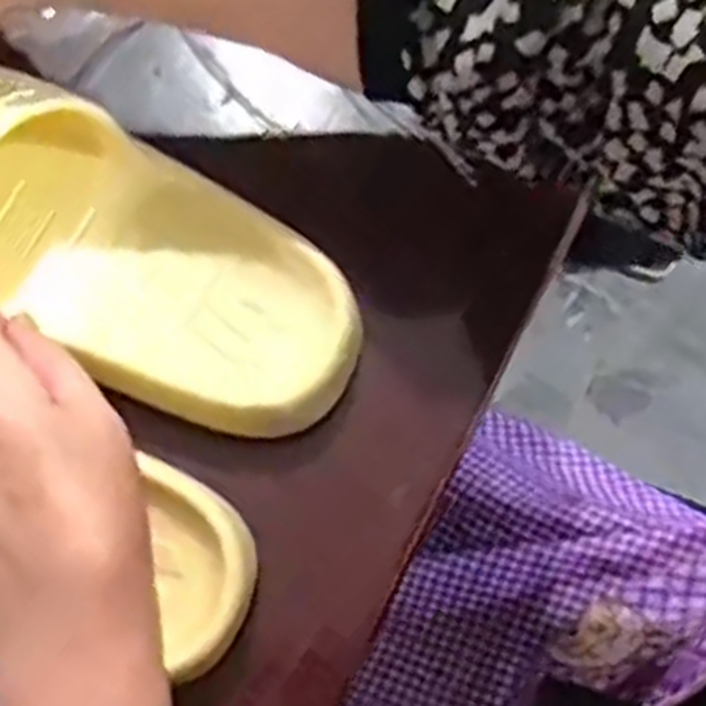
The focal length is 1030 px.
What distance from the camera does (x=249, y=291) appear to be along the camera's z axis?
40.9cm

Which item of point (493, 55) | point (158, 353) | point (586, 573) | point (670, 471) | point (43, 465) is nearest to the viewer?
point (43, 465)

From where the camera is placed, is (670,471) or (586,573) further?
(670,471)

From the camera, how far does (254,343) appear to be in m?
0.400

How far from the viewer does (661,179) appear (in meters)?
0.349

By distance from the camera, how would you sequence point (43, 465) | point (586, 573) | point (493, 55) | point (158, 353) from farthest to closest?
point (586, 573) → point (158, 353) → point (493, 55) → point (43, 465)

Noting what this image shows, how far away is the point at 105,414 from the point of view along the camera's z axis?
338 mm

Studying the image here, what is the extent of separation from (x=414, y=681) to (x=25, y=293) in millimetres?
344

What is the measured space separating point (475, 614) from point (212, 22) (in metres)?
0.388

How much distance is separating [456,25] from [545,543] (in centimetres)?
36.8

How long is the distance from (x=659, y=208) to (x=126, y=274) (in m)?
0.200

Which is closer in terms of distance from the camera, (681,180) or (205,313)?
(681,180)

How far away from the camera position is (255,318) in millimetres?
405

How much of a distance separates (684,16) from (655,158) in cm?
4.3

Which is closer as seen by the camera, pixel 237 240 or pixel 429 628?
pixel 237 240

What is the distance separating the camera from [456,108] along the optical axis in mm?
362

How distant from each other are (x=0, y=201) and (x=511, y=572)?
36.6 cm

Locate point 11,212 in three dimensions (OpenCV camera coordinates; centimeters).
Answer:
(-14.0, -5.8, 42.6)

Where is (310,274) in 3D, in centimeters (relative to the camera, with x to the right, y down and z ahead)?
(-1.7, -3.0, 40.5)

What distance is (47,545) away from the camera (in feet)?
0.986

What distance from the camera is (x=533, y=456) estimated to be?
0.680 meters

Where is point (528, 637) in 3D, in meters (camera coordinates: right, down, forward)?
(0.105, 0.170, 0.608)

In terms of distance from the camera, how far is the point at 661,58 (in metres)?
0.321
